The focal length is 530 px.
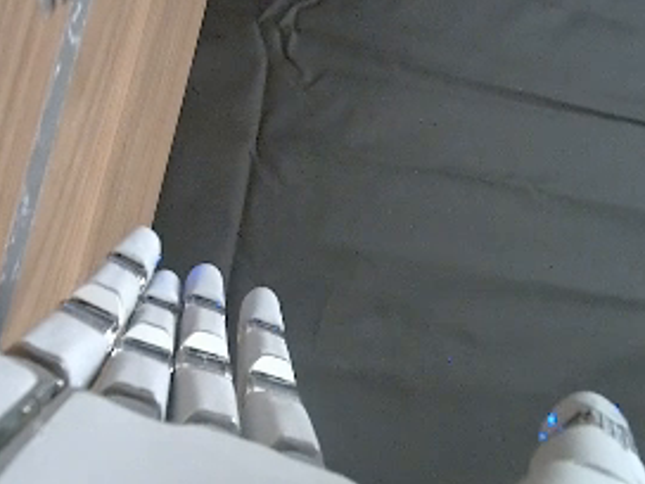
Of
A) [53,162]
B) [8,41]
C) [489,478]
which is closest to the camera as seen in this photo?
[8,41]

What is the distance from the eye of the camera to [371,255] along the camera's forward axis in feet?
1.714

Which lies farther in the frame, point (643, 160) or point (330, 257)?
point (643, 160)

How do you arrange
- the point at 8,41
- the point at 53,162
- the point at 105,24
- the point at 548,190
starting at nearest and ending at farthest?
the point at 8,41 → the point at 53,162 → the point at 105,24 → the point at 548,190

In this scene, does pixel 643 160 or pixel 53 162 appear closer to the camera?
pixel 53 162

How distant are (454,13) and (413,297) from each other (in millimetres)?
271

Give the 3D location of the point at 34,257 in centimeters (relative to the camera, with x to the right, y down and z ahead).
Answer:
(-14.0, 0.7, 24.2)

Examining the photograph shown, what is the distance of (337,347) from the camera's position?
50.0cm

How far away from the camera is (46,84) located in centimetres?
22.5

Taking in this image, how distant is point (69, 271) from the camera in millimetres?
292

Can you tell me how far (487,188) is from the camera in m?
0.556

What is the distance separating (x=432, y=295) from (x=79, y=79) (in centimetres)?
37.1

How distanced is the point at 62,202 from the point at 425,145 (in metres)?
0.377

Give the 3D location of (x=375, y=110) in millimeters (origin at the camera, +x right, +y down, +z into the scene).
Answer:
(49, -117, 549)

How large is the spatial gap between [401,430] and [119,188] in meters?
0.325

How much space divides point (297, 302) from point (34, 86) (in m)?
0.322

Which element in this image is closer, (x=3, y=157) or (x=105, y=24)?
(x=3, y=157)

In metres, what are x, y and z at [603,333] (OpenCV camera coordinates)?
(0.273, 0.087, 0.553)

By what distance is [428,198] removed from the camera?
0.543 metres

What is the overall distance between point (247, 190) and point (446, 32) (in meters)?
0.253

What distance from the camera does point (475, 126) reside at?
565 mm

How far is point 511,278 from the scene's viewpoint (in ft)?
1.788

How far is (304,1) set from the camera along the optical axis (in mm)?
556
